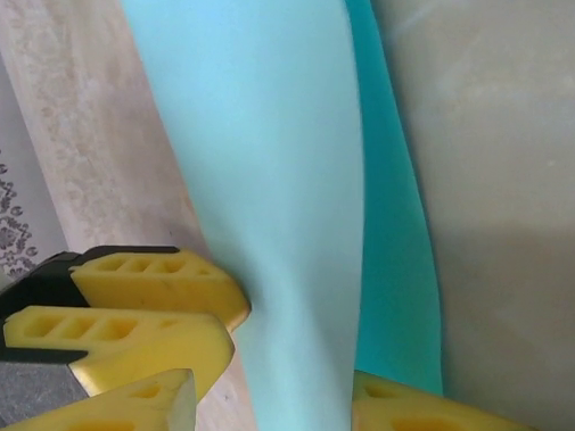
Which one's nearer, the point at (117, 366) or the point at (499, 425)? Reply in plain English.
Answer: Of the point at (499, 425) and the point at (117, 366), the one nearer the lens is the point at (499, 425).
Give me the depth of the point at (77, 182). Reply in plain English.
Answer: The depth of the point at (77, 182) is 13.9 inches.
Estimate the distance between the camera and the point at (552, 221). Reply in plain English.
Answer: The estimated depth of the point at (552, 221) from the camera is 2.5 inches.
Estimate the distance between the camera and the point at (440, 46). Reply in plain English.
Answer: From the viewpoint of this photo, the point at (440, 46) is 2.7 inches away.
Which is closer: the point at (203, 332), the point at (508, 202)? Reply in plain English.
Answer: Looking at the point at (203, 332) and the point at (508, 202), the camera sits closer to the point at (508, 202).
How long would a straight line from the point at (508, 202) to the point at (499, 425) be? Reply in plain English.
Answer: The estimated distance from the point at (499, 425) to the point at (508, 202) is 1.3 inches.
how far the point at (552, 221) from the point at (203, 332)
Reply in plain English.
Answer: The point at (552, 221) and the point at (203, 332) sit about 3.5 inches from each other.
